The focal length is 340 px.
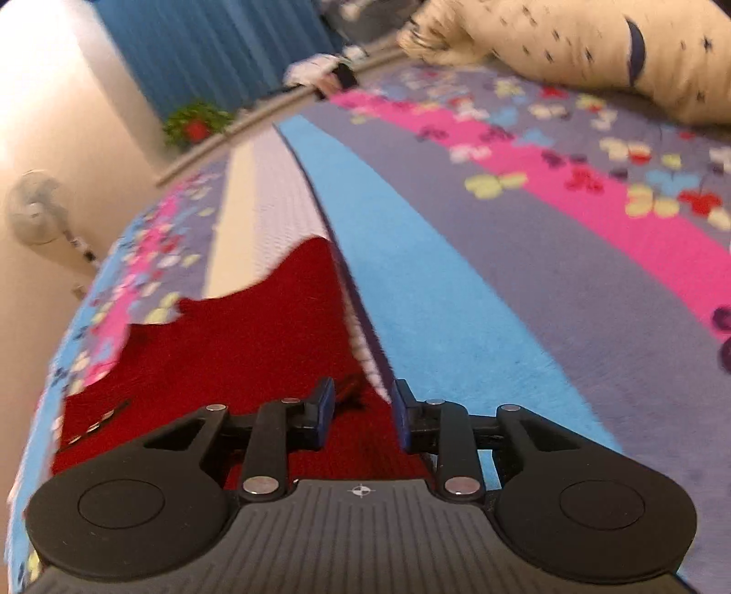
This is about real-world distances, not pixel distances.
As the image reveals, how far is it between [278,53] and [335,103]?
1315mm

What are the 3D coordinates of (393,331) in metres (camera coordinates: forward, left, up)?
(0.277, -0.025, -0.021)

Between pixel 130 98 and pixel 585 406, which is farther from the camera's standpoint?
pixel 130 98

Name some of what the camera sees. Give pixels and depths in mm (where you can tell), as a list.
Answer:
- cream star-print pillow [617,55]
- white fan [37,215]
- sweater [238,347]
- bed [526,274]: 265 mm
- potted plant [197,121]: 1680 mm

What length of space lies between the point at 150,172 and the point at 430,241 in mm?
1930

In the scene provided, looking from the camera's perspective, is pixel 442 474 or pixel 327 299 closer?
pixel 442 474

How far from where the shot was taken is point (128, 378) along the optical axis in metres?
0.362

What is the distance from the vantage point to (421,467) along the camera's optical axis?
0.161 meters

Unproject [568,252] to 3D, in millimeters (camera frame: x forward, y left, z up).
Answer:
(262, -183, 47)

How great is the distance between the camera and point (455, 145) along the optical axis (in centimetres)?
50.3

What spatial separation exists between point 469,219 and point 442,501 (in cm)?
33.6

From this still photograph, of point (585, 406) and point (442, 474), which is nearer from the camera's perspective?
point (442, 474)

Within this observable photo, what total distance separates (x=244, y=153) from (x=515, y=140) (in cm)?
96.5

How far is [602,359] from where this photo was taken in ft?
0.613

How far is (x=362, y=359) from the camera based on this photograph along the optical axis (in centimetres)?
26.9

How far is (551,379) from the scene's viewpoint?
0.639ft

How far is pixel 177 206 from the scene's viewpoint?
96.7 cm

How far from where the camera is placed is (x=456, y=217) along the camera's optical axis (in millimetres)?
359
